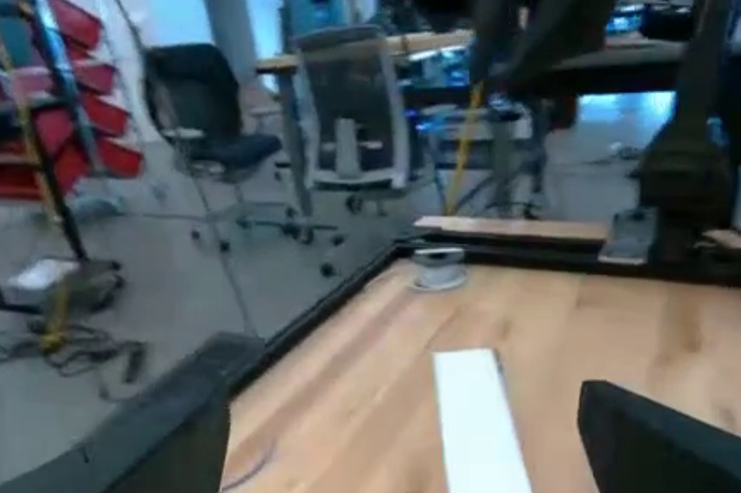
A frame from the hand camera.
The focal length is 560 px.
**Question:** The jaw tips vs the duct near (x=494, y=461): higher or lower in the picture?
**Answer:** In the picture, the jaw tips appear higher than the duct near (x=494, y=461).

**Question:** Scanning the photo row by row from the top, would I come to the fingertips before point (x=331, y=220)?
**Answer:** No.

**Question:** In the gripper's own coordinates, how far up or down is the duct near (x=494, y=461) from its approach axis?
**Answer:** Go 17.2 centimetres down.

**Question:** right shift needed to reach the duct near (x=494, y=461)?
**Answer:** yes

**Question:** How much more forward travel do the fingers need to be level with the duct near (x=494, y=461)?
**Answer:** The duct near (x=494, y=461): 22.7 centimetres.

